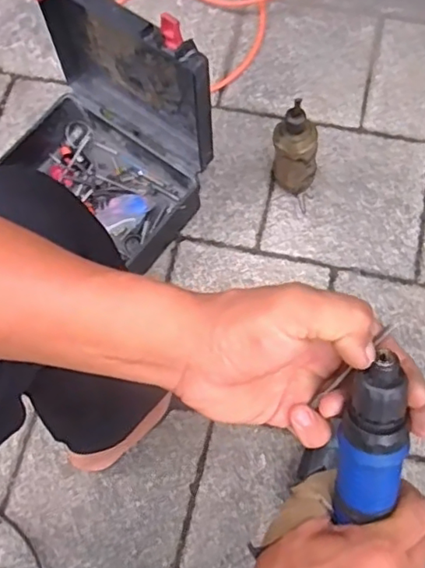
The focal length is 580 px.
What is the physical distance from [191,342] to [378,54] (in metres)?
0.846

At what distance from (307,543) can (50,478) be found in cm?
55.8

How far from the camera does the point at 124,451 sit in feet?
2.657

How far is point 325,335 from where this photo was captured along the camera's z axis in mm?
303

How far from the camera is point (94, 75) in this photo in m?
0.925

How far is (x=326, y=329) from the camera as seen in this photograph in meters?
0.301

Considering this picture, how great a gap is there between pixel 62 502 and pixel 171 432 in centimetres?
16.9

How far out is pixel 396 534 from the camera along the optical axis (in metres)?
0.363

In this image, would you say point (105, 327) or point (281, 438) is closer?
point (105, 327)

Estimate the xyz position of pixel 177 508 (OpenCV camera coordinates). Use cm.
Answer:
(-4.4, 30.1, 81.4)

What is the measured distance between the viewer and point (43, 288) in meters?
0.342

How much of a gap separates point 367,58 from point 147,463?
2.489ft

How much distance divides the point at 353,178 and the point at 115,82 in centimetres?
40.2

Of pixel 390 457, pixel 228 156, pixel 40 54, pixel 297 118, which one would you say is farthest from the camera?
pixel 40 54

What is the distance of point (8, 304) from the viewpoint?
1.105 ft

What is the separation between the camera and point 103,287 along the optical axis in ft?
1.127

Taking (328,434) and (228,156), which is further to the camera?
(228,156)

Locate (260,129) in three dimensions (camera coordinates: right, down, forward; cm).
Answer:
(8.3, -26.3, 96.9)

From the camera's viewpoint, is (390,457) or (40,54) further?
(40,54)

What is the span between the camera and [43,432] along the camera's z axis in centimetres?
86.2

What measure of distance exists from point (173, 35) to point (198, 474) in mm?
572

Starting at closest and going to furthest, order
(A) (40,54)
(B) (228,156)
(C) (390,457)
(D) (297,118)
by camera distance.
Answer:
(C) (390,457) < (D) (297,118) < (B) (228,156) < (A) (40,54)

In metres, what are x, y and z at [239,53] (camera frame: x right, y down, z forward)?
(0.050, -0.416, 1.019)
